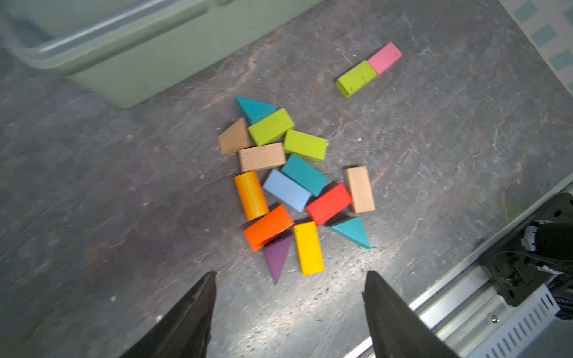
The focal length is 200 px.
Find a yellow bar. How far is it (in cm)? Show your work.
Position in the image: (308, 248)
Edge pixels: (297, 251), (320, 246)
Size in pixels = √((320 - 297)² + (251 - 246)²) = 24 px
Actual size ≈ 3.0 cm
Depth = focal length · actual size / size in pixels = 200 · 3.0 / 24 = 25.0 cm
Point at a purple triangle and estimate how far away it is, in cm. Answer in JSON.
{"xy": [277, 257], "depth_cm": 23.8}
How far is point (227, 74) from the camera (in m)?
0.310
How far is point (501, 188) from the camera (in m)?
0.318
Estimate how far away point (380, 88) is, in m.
0.332
